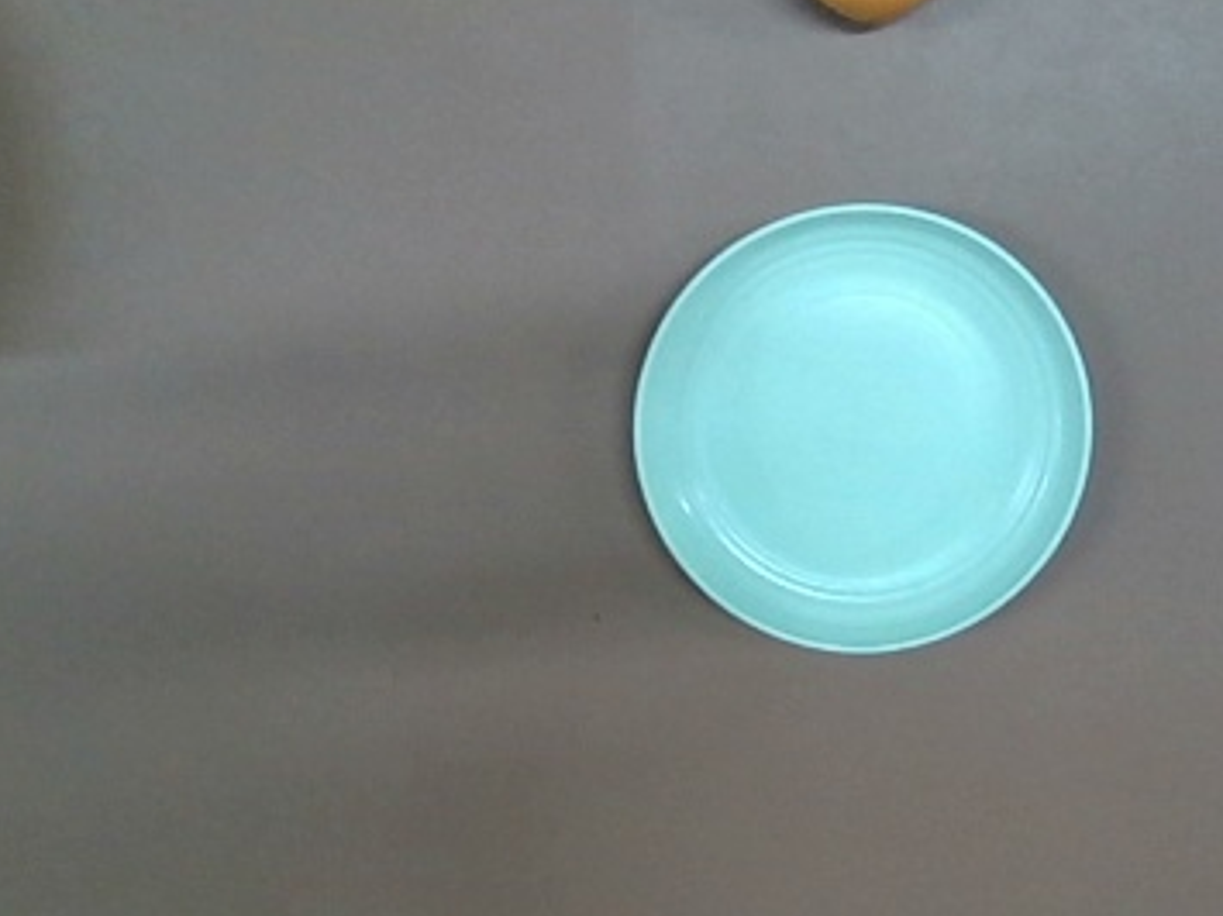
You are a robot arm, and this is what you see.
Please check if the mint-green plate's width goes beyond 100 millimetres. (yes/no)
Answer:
Yes
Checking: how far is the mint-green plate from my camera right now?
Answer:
Around 588 millimetres.
